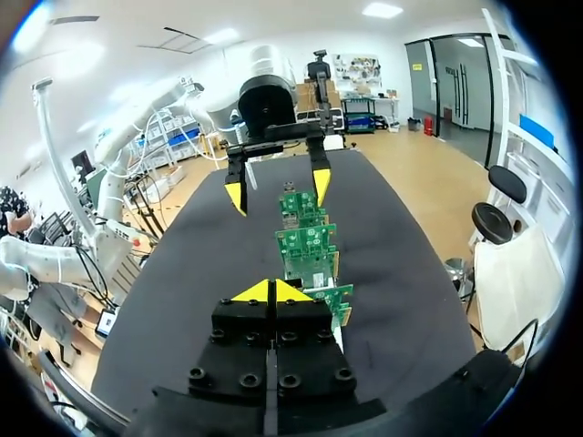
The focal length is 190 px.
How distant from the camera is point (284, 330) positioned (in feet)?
0.227

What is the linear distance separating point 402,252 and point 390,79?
458.2 cm

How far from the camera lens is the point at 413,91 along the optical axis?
3.041 metres

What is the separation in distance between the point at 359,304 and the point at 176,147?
4.957m

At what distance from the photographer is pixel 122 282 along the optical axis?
53.1cm

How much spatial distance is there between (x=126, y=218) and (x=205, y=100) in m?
3.324

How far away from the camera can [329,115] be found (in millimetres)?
2073

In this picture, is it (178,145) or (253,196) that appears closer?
(253,196)

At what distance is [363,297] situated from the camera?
261 mm

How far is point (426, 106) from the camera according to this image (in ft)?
9.463

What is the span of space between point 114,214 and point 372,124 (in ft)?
13.724

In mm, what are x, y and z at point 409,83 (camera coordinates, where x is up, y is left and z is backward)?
(3000, -3018, -2922)

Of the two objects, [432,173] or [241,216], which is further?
[432,173]

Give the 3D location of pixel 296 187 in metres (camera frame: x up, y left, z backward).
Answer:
(0.077, -0.052, -0.583)

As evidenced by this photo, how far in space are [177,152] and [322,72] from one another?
3876 millimetres

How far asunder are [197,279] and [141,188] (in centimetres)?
349.0

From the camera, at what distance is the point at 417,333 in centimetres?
17.9

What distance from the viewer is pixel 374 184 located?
1.677ft

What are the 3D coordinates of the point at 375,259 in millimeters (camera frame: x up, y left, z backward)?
(-87, -175, -312)

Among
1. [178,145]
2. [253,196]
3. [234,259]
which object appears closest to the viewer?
[234,259]

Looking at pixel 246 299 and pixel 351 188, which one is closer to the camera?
pixel 246 299

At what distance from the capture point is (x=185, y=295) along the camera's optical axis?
1.061 feet

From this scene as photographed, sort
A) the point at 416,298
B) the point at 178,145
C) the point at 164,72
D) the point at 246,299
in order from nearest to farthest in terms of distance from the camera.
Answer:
1. the point at 246,299
2. the point at 416,298
3. the point at 164,72
4. the point at 178,145
